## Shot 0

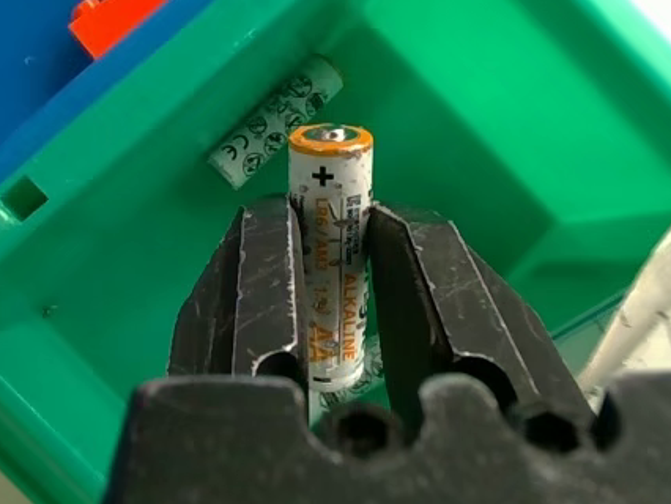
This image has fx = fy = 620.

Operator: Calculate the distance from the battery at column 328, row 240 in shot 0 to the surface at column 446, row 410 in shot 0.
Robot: About 5.1 centimetres, straight-line.
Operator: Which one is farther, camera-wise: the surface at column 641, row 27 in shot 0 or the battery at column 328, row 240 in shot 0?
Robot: The surface at column 641, row 27 in shot 0, it's more distant.
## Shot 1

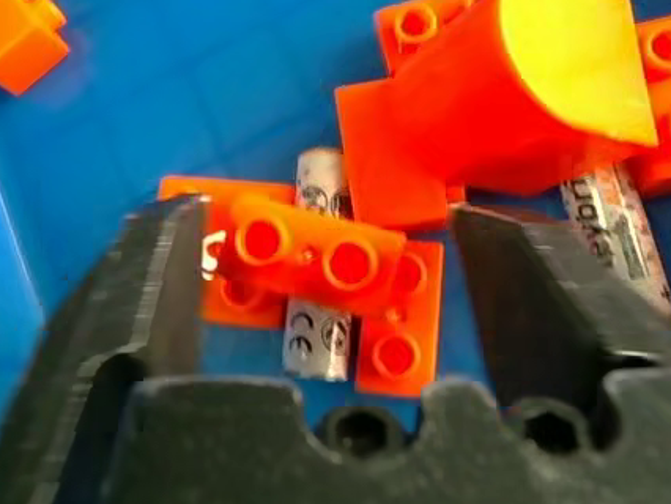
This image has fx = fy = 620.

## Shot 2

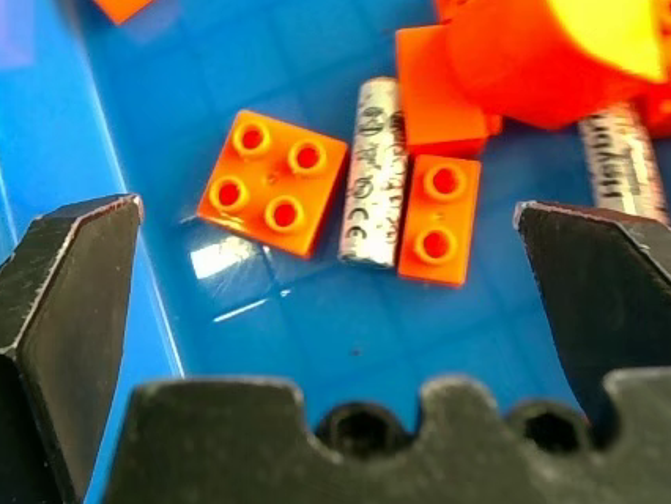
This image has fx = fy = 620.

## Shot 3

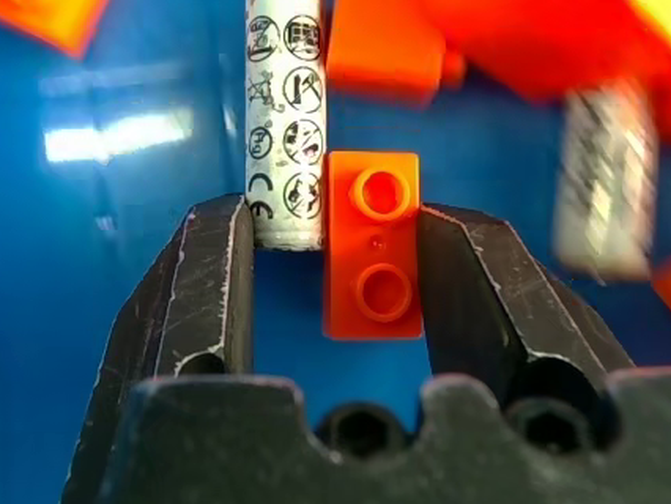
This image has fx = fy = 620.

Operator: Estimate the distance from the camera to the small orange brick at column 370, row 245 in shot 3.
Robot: Approximately 10.8 centimetres.
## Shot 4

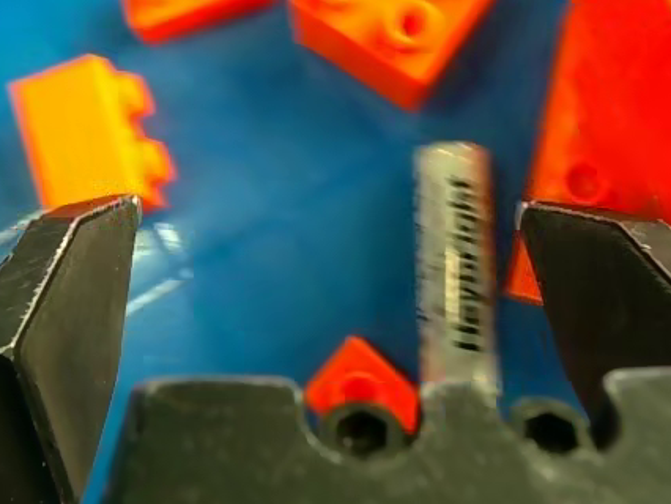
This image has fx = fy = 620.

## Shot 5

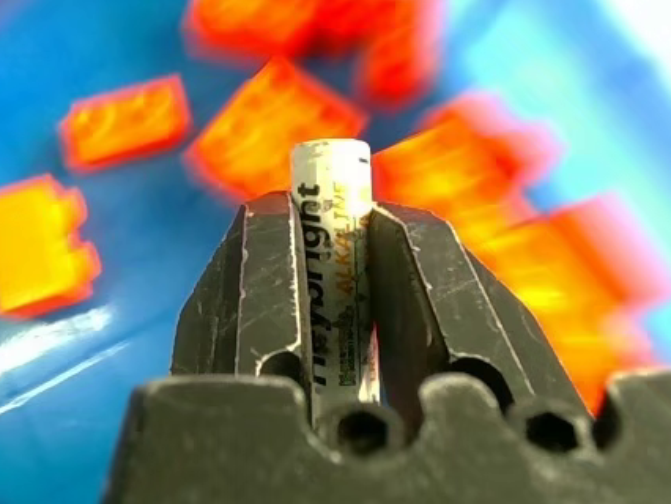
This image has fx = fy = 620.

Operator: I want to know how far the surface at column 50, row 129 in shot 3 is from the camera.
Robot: It's 11.2 centimetres away.
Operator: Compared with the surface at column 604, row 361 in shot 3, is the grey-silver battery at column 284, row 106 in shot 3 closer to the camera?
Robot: no
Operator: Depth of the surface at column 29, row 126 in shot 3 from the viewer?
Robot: Close to 11.1 centimetres.
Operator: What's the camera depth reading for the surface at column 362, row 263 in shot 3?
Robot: Roughly 10.8 centimetres.
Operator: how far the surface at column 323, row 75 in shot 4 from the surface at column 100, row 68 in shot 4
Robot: I get 4.8 centimetres.
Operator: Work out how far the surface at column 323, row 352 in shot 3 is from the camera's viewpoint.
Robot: About 11.4 centimetres.
